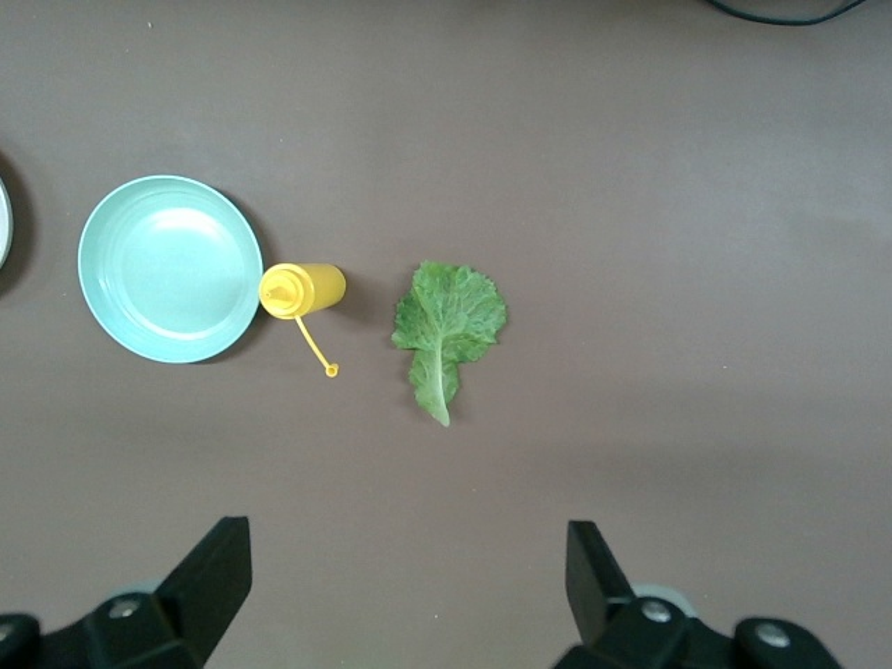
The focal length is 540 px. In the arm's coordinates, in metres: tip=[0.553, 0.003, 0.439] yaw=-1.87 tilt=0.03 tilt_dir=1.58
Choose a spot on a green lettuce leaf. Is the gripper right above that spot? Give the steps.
Green lettuce leaf: at (446, 318)
Spot straight below the gripper: (445, 343)
Gap right in the picture ~ 0.002 m
Gap up in the picture ~ 0.028 m
Picture right, in the arm's axes = (cos(yaw), sin(yaw)) = (cos(-1.87), sin(-1.87)) = (-0.295, -0.956)
Picture up, in the arm's axes = (-sin(yaw), cos(yaw)) = (0.956, -0.295)
Move = gap right * picture right + gap up * picture up = 0.002 * (-0.295, -0.956) + 0.028 * (0.956, -0.295) = (0.026, -0.010) m
New position = tip + move = (0.553, 0.003) + (0.026, -0.010) = (0.579, -0.007) m
Length of the move = sqrt(0.026**2 + (-0.010)**2) = 0.028 m
Lined up (within 0.02 m)? 0.028 >= 0.02, so no
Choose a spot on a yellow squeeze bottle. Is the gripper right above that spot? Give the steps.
Yellow squeeze bottle: at (305, 290)
Spot straight below the gripper: (445, 343)
Gap right in the picture ~ -0.114 m
Gap up in the picture ~ 0.063 m
Picture right, in the arm's axes = (cos(yaw), sin(yaw)) = (cos(-1.87), sin(-1.87)) = (-0.295, -0.956)
Picture up, in the arm's axes = (-sin(yaw), cos(yaw)) = (0.956, -0.295)
Move = gap right * picture right + gap up * picture up = -0.114 * (-0.295, -0.956) + 0.063 * (0.956, -0.295) = (0.094, 0.090) m
New position = tip + move = (0.553, 0.003) + (0.094, 0.090) = (0.647, 0.093) m
Length of the move = sqrt(0.094**2 + 0.090**2) = 0.130 m
Lined up (within 0.02 m)? 0.130 >= 0.02, so no
